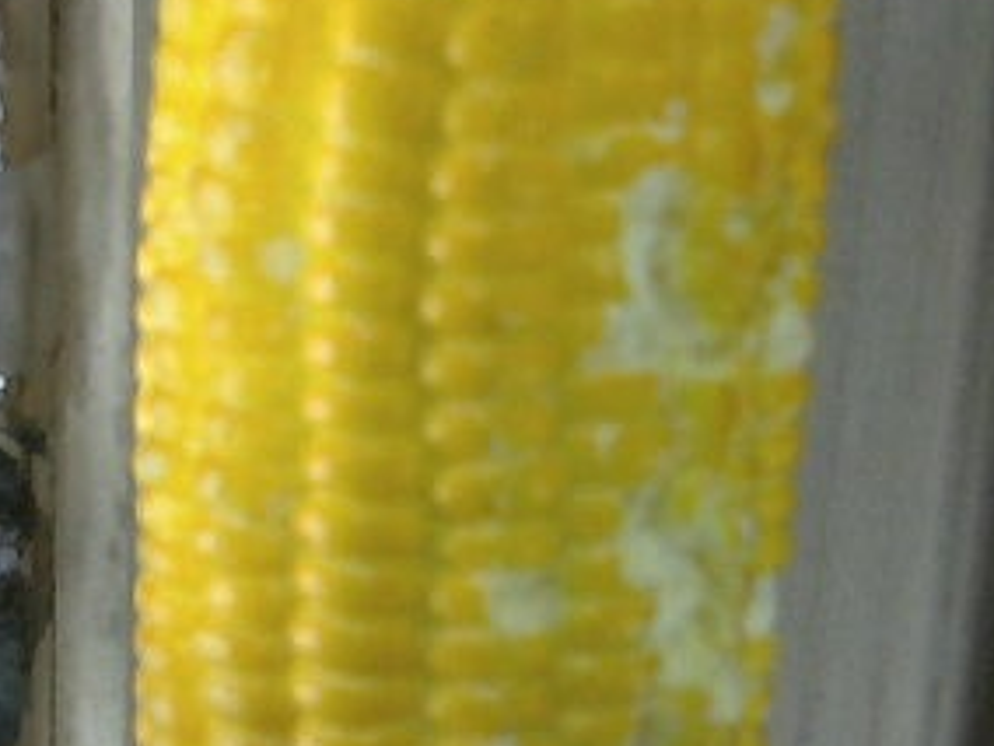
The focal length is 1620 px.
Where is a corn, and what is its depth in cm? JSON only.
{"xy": [495, 120], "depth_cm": 10.5}
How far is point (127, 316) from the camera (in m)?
0.17
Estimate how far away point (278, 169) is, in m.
0.11
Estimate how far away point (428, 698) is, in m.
0.12
